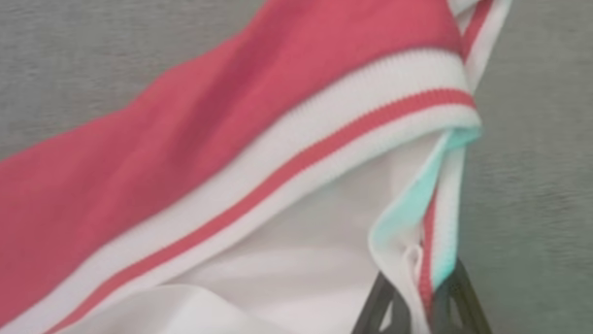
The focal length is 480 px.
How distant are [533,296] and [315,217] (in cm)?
9.0

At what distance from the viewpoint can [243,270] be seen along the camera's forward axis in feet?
0.412

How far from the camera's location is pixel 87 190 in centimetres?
16.7

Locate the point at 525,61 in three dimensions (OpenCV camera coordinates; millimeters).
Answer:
(95, -46, 192)

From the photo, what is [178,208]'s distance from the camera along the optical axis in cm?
14.6

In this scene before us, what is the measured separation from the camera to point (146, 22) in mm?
221

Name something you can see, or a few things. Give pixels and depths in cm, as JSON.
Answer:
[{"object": "garment", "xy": [180, 162], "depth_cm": 14.9}]

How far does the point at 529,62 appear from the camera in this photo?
0.629 ft

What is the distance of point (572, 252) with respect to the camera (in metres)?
0.155

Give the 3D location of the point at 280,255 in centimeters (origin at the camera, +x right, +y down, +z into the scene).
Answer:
(-0.4, 2.2, 12.3)

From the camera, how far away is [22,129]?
0.206m

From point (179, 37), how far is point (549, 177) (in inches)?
6.22

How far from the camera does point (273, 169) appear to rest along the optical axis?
0.125 m
